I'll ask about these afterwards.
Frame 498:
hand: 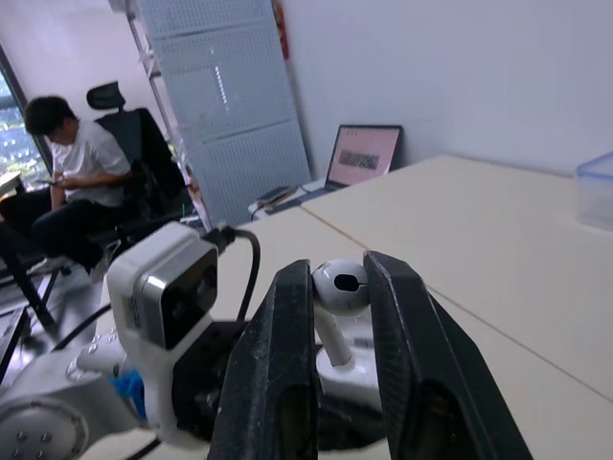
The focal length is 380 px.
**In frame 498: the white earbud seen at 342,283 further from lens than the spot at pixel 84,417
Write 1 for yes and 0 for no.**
0

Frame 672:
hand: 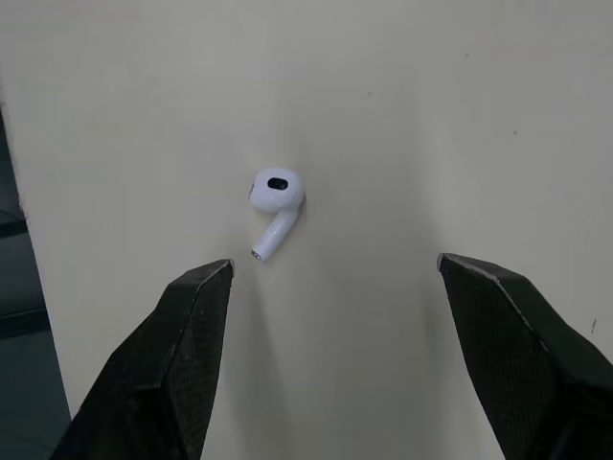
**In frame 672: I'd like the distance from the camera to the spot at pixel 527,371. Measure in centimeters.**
It's roughly 6.3 cm from the lens.

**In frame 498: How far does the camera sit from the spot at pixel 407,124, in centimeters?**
I'd say 97.2 cm.

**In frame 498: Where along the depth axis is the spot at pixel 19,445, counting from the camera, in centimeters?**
Close to 19.7 cm.

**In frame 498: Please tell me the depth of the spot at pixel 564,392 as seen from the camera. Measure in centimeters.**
Close to 28.5 cm.

